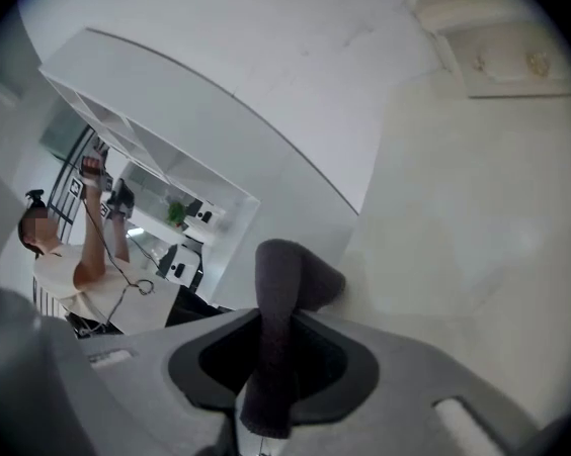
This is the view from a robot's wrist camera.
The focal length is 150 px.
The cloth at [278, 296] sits 9.8 cm from the camera.
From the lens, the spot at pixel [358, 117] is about 31.9 cm away.
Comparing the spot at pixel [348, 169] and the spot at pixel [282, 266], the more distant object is the spot at pixel [348, 169].
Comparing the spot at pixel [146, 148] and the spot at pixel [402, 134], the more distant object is the spot at pixel [146, 148].
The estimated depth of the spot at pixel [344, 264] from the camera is 14.2 cm.
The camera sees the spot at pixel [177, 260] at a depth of 155.0 cm.
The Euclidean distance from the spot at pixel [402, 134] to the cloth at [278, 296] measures 23.2 cm.
